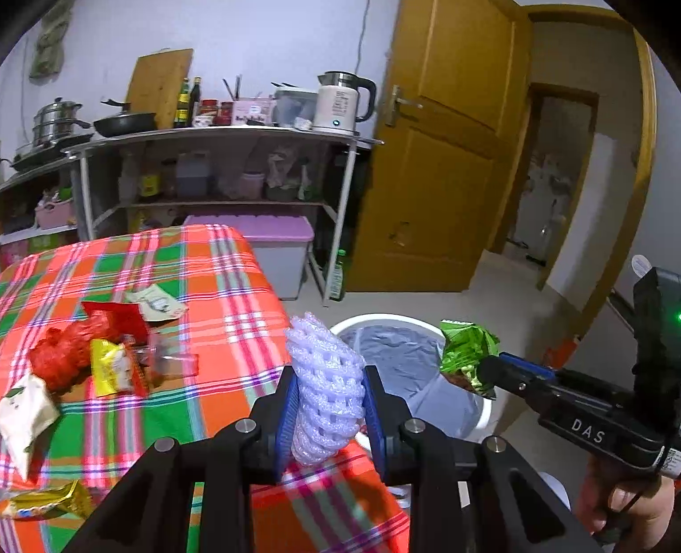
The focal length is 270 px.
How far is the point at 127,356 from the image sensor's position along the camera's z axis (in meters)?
0.17

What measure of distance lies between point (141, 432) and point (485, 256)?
8.899 feet

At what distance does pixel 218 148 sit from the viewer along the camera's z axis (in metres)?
1.07

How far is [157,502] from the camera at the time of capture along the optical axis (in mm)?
35

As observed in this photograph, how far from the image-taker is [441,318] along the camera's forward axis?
1.31 meters

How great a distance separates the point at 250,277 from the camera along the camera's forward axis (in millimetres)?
368

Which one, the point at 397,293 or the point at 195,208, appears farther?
the point at 397,293

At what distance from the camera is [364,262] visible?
50.24 inches

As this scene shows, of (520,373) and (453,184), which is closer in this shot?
(520,373)

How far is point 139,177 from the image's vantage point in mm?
918

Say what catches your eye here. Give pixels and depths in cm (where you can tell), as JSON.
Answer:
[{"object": "foam net", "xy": [322, 383]}, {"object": "bench", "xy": [228, 276], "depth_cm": 35.6}]

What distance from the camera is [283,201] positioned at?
3.880ft

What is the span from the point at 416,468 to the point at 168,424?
0.648ft

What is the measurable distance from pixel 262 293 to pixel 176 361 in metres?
0.15

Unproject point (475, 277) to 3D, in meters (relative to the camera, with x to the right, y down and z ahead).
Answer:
(1.008, -0.013, 1.872)

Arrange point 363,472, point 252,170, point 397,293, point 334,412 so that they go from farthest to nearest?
point 397,293 > point 252,170 > point 363,472 > point 334,412

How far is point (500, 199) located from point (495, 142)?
1.126 feet

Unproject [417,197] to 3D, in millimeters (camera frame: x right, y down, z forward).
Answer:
(351, -364, 1182)
